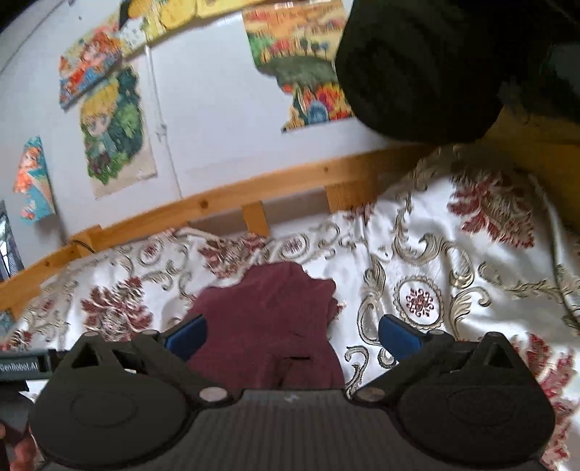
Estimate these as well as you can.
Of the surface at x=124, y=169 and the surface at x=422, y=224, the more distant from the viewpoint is the surface at x=124, y=169.
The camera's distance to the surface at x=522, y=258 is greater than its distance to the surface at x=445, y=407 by 21.1 cm.
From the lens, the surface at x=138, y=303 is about 46.3 cm away.
